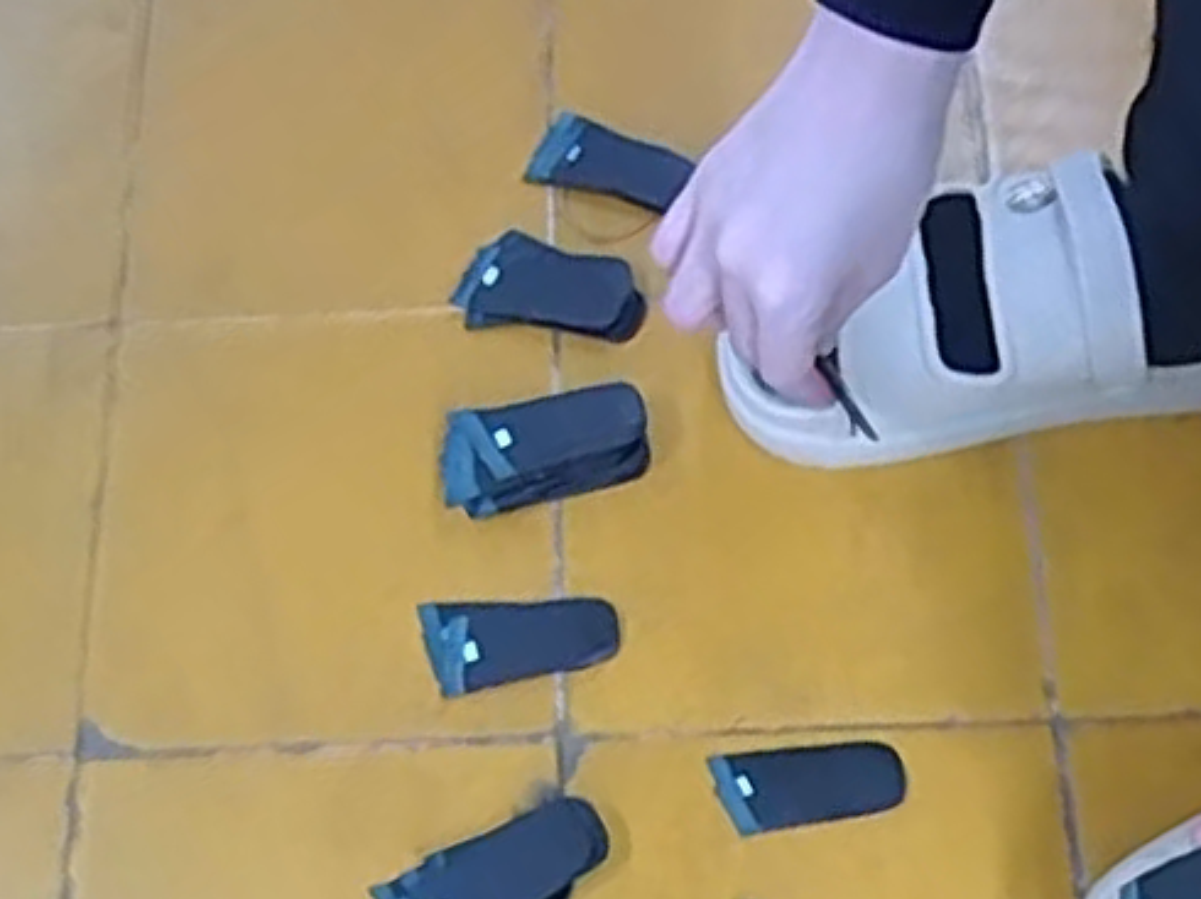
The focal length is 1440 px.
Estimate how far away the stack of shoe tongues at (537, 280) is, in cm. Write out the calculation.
Opposite edges: (456, 286), (646, 304)
Real span ≈ 8.7 cm
Span in the image = √((646 − 456)² + (304 − 286)²) = 191 px
Distance from the camera = focal length × real span / span in the image = 1440 × 8.7 / 191 = 65.6 cm
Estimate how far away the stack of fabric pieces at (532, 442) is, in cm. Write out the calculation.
Opposite edges: (440, 470), (648, 432)
Real span ≈ 9.1 cm
Span in the image = √((648 − 440)² + (470 − 432)²) = 211 px
Distance from the camera = focal length × real span / span in the image = 1440 × 9.1 / 211 = 62.1 cm
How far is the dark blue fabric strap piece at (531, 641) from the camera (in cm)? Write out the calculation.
Opposite edges: (426, 653), (617, 611)
Real span ≈ 8.3 cm
Span in the image = √((617 − 426)² + (653 − 611)²) = 196 px
Distance from the camera = focal length × real span / span in the image = 1440 × 8.3 / 196 = 61.0 cm
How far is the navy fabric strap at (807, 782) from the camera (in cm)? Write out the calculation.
Opposite edges: (717, 797), (906, 775)
Real span ≈ 7.7 cm
Span in the image = √((906 − 717)² + (797 − 775)²) = 190 px
Distance from the camera = focal length × real span / span in the image = 1440 × 7.7 / 190 = 58.4 cm
